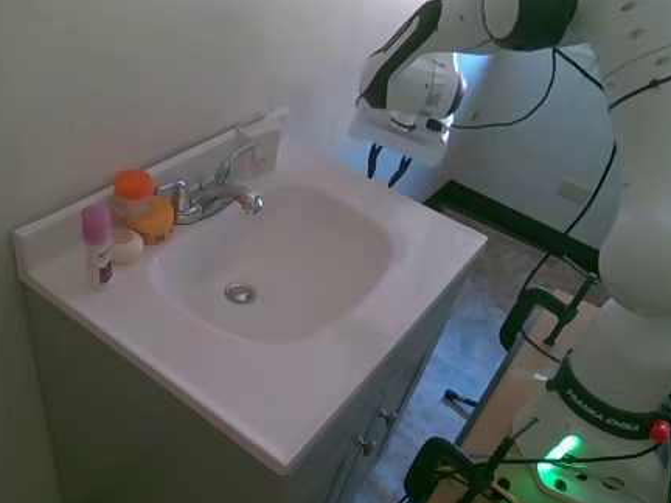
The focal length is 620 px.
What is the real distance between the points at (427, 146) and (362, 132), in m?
0.135
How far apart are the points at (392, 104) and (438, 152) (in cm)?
20.6
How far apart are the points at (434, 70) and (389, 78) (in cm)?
9.2
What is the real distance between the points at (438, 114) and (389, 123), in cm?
16.2
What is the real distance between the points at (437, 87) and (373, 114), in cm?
20.1
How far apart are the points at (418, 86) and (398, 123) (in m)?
0.167
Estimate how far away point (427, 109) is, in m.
1.065
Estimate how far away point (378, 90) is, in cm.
103.3
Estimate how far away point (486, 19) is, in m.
0.828
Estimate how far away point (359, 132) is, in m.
1.262
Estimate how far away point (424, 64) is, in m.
1.041
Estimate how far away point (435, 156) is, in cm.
122.4
